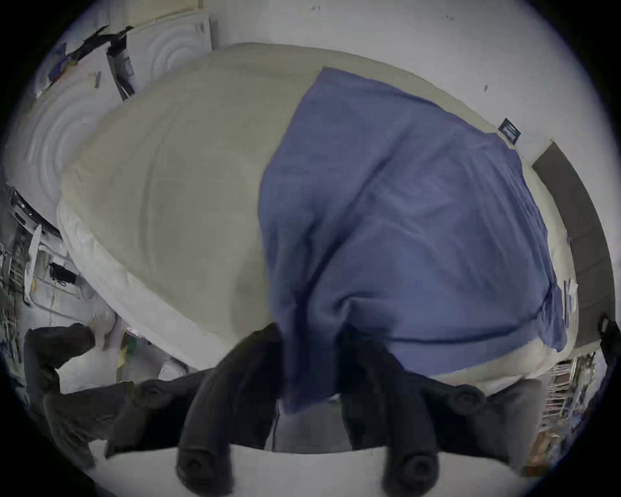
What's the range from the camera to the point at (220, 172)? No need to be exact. 0.15 metres
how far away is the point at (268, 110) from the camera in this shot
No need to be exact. 0.17 metres
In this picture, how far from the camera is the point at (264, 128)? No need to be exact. 0.16 metres
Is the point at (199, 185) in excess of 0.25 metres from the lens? no
